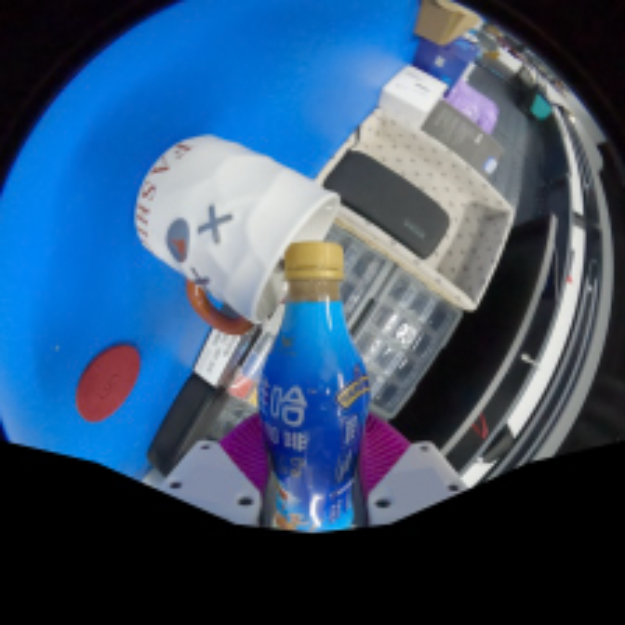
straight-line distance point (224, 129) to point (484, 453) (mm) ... 786
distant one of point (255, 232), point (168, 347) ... point (168, 347)
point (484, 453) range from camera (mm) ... 437
